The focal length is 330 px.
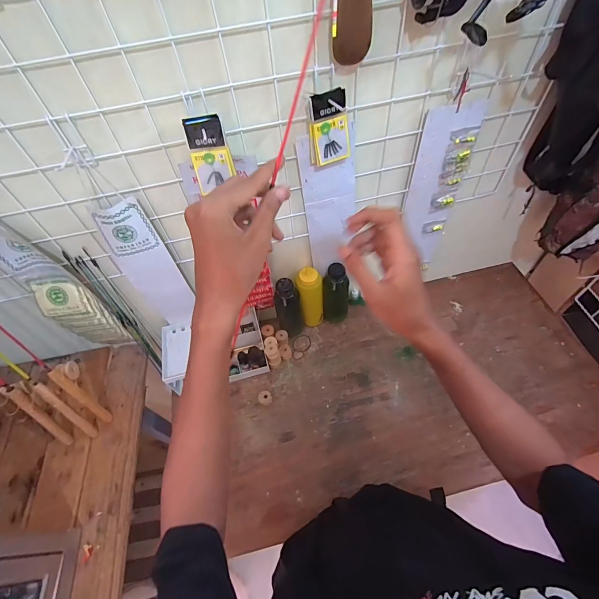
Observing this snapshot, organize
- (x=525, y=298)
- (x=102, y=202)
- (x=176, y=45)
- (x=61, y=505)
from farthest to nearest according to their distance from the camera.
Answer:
(x=525, y=298), (x=61, y=505), (x=102, y=202), (x=176, y=45)

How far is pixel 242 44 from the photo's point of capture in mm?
409

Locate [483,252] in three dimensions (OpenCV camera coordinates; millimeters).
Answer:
(528, -135, 949)

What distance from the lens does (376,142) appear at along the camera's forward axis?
55.2 cm

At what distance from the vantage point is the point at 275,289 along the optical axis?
74.8 cm

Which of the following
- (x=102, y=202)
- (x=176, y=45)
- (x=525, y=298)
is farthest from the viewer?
(x=525, y=298)

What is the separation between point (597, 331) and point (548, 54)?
0.67m

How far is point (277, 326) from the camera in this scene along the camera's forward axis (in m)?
0.86

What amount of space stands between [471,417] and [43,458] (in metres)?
0.78

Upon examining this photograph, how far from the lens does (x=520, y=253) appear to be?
3.231 feet

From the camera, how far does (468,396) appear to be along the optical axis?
0.36 m

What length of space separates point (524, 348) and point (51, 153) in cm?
100.2

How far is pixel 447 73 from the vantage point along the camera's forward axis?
49.4cm

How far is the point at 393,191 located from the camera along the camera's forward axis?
647 millimetres

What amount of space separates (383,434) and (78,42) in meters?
0.80

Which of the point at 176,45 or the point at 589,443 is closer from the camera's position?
the point at 176,45

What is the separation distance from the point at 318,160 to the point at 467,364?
0.36 metres

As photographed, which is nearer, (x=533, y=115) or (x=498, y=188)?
(x=533, y=115)

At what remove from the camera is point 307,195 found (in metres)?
0.59

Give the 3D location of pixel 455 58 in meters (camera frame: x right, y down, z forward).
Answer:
(0.227, -0.350, 0.480)

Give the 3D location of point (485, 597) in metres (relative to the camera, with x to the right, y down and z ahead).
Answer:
(0.147, 0.235, 0.260)

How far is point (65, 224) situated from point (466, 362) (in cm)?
63.1

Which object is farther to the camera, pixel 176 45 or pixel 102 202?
pixel 102 202
